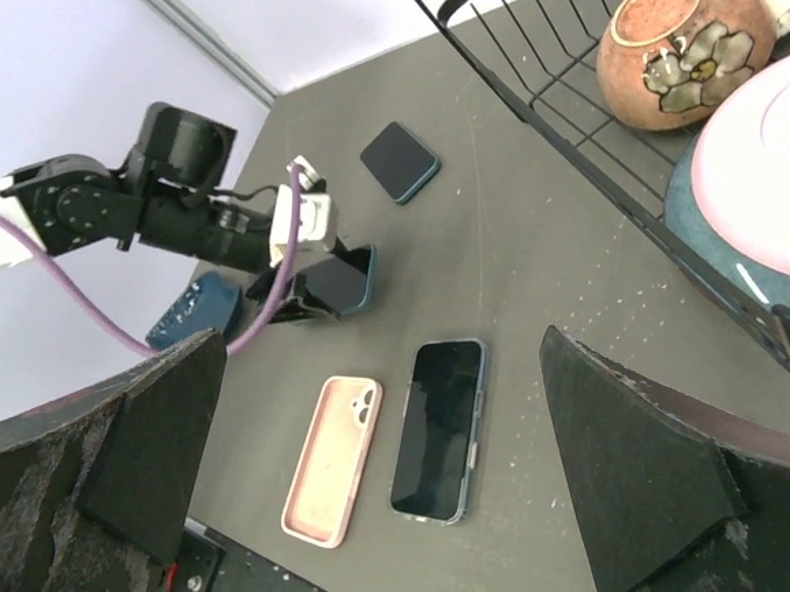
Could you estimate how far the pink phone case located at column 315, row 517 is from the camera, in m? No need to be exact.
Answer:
Roughly 0.49 m
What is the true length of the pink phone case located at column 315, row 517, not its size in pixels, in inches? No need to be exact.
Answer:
Roughly 6 in
